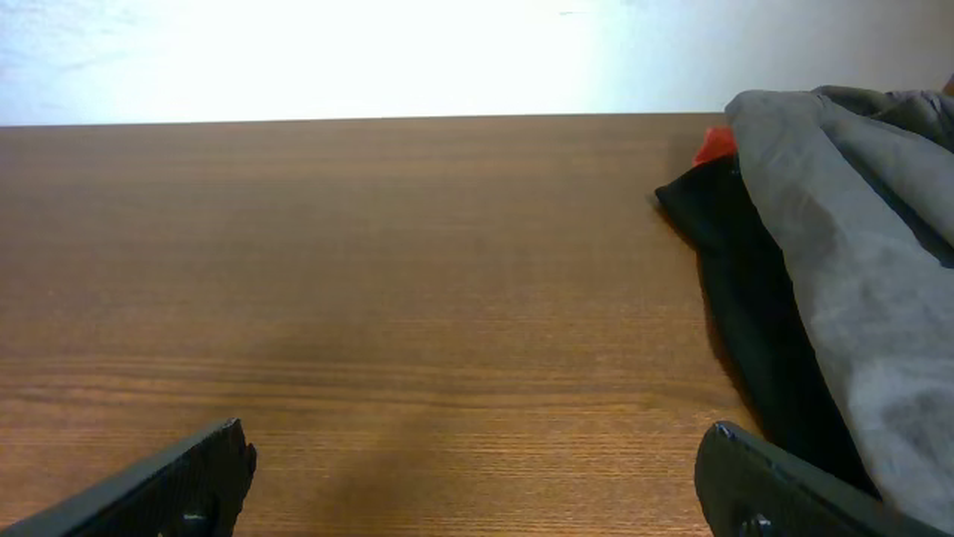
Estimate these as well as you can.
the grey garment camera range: 287 millimeters
